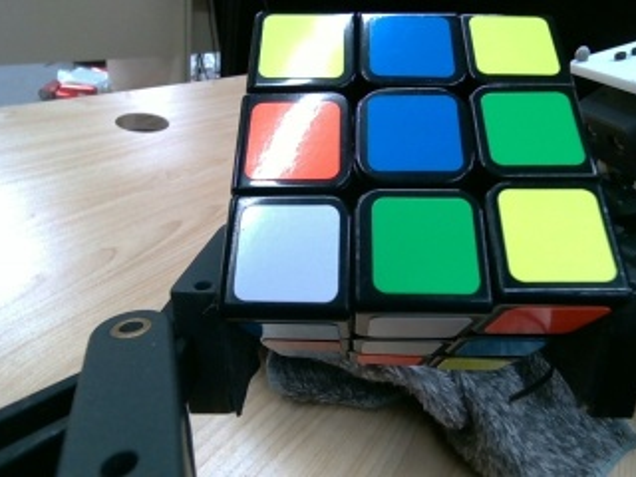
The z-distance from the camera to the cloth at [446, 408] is 193 mm.
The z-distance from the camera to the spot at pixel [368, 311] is 69 mm.
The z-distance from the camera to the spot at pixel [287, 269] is 72 mm.
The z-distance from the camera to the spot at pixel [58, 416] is 72 mm.
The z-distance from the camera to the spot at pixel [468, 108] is 81 mm.
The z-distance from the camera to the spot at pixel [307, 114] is 82 mm.
